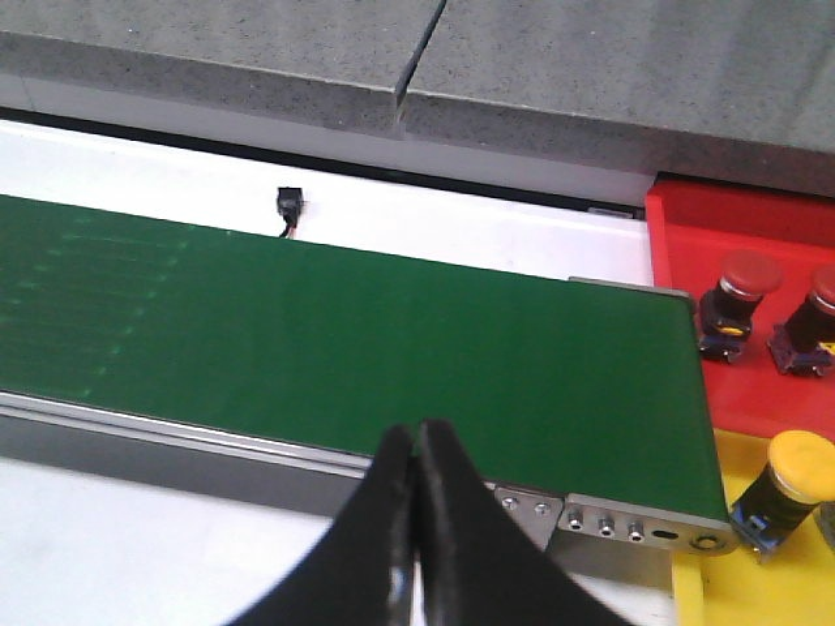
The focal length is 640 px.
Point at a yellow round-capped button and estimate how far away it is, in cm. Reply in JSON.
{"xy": [801, 457], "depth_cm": 31.6}
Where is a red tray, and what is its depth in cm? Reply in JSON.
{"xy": [697, 221], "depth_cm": 55.3}
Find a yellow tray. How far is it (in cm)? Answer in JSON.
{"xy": [728, 590], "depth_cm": 34.3}
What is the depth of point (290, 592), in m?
0.066
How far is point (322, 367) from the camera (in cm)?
35.1
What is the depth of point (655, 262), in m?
0.482
